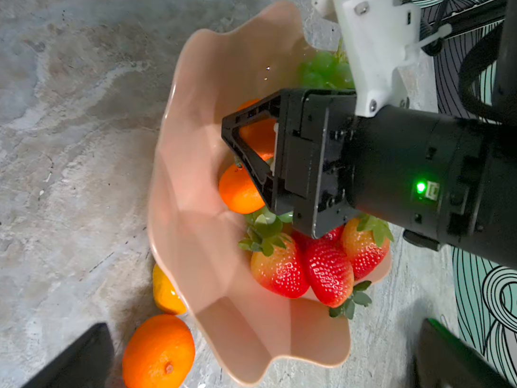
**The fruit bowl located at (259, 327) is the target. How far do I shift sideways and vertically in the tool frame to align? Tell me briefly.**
Shift 3 millimetres left and 118 millimetres down.

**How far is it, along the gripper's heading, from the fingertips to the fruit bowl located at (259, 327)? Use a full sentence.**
The axial distance from the jaws to the fruit bowl located at (259, 327) is 90 millimetres.

